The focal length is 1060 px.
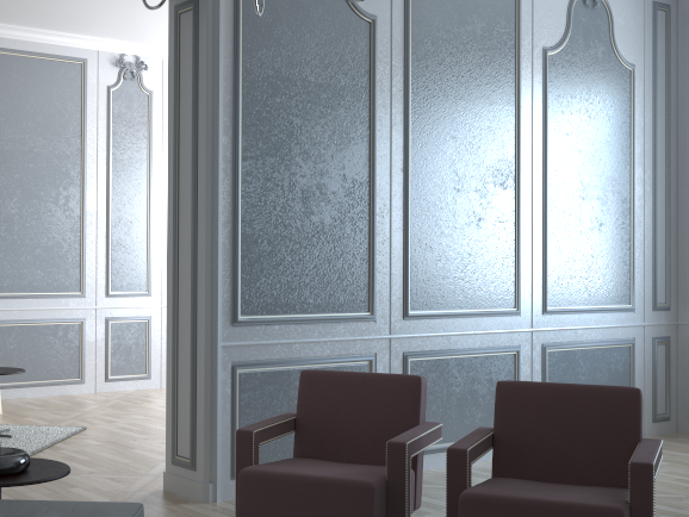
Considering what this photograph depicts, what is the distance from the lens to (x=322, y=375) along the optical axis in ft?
12.3

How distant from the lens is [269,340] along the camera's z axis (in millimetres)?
4616

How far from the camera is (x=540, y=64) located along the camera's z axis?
581cm

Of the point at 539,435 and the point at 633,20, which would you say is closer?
the point at 539,435

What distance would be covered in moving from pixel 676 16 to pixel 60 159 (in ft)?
14.4

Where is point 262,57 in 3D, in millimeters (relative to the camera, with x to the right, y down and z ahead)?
(-357, -876, 4592)

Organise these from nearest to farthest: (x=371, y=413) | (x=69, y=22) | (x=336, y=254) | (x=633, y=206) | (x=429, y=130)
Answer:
(x=371, y=413), (x=336, y=254), (x=429, y=130), (x=633, y=206), (x=69, y=22)

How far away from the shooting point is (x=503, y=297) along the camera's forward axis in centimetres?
561

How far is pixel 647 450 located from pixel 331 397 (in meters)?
1.07

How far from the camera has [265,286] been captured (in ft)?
15.1

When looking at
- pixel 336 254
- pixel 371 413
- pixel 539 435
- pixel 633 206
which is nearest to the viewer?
pixel 539 435

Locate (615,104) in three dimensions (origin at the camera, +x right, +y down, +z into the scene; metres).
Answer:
(1.55, -0.89, 6.24)

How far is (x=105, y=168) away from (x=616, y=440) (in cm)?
560

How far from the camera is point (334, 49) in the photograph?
4859mm

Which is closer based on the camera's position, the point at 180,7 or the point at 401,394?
the point at 401,394

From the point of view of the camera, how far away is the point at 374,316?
16.4ft

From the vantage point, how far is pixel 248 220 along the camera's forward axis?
4.54 m

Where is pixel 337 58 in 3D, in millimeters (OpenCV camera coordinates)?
(-32, -918, 4871)

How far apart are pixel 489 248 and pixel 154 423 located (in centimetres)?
244

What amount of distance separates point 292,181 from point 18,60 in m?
3.83

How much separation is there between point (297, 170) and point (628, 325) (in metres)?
2.55

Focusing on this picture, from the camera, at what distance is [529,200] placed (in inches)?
226
